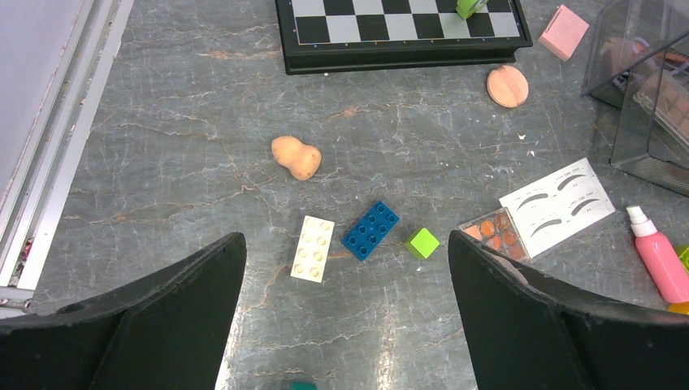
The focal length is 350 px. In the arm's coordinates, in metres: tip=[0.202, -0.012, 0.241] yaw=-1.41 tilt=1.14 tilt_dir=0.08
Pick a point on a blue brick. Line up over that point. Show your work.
Blue brick: pixel (371, 229)
Going straight down, the gripper lands at: (310, 266)
Offset right in the picture ~ 0.066 m
Offset up in the picture ~ 0.041 m
Picture right, in the arm's axes = (cos(yaw), sin(yaw)) = (cos(-1.41), sin(-1.41)) = (0.160, -0.987)
Picture up, in the arm's axes = (-sin(yaw), cos(yaw)) = (0.987, 0.160)
Move = offset right * picture right + offset up * picture up = 0.066 * (0.160, -0.987) + 0.041 * (0.987, 0.160) = (0.051, -0.059) m
Target = tip + move = (0.202, -0.012) + (0.051, -0.059) = (0.253, -0.071) m
Distance to move = sqrt(0.051**2 + (-0.059)**2) = 0.078 m
Lined up to begin with (within 0.02 m)? 0.078 >= 0.02, so no
